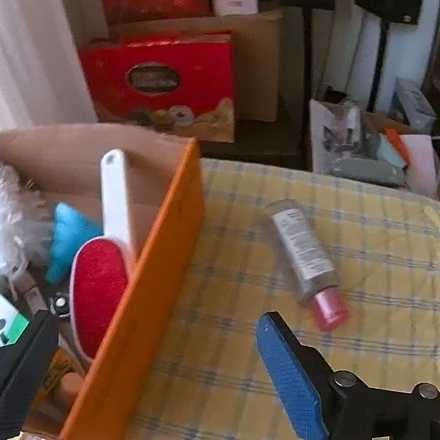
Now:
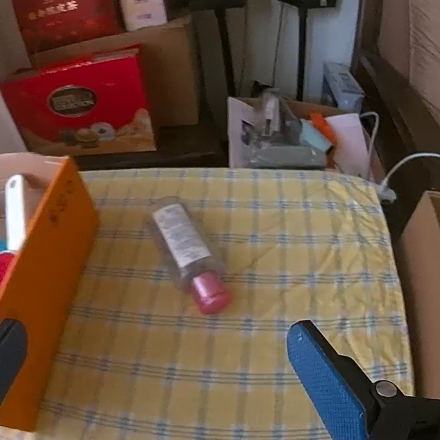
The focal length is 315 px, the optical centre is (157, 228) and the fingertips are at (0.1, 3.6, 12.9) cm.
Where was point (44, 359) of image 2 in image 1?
[140, 366]
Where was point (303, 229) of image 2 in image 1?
[405, 252]
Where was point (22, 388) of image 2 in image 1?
[111, 399]
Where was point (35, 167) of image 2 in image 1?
[139, 144]
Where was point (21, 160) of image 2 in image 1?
[121, 134]
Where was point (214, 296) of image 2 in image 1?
[336, 314]
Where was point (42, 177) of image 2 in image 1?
[147, 157]
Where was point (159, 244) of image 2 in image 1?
[275, 250]
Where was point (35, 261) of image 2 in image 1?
[159, 254]
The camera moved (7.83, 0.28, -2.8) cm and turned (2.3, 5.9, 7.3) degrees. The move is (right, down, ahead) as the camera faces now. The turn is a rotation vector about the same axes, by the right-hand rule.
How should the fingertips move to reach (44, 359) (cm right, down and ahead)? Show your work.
In image 1: (140, 366)
Lens distortion: too large to triangulate
Depth by eye: about 23.7 cm
Right of the camera: about -9.5 cm
Down from the camera: about 11.0 cm
From the fingertips = (right, down, depth) - fingertips = (-9.5, 11.0, 23.7) - (0.1, 3.6, 12.9) = (-9.6, 7.4, 10.8) cm
Between the fingers? no
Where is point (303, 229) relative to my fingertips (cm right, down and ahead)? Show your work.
In image 1: (405, 252)
Lens distortion: too large to triangulate
Depth by eye: about 30.1 cm
Right of the camera: about 15.1 cm
Down from the camera: about 0.1 cm
From the fingertips = (right, down, depth) - fingertips = (15.1, 0.1, 30.1) - (0.1, 3.6, 12.9) = (15.0, -3.5, 17.2) cm
Between the fingers? no
